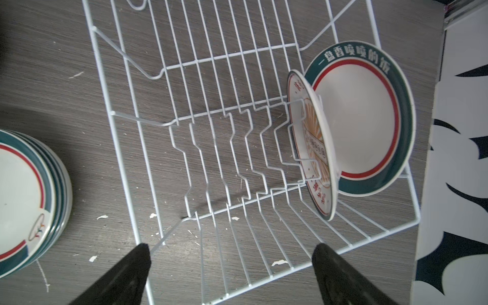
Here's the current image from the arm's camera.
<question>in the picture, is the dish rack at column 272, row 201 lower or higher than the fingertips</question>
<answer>higher</answer>
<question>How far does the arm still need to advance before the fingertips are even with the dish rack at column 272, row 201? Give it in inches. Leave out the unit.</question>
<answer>6.8</answer>
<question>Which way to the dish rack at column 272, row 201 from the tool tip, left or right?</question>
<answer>right</answer>
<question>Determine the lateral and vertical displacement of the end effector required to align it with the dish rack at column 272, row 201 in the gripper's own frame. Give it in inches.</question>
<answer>right: 2.5 and down: 4.6</answer>
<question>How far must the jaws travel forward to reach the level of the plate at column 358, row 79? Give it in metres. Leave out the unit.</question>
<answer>0.145</answer>
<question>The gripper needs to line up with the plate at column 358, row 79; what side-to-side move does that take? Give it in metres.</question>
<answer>right: 0.138</answer>
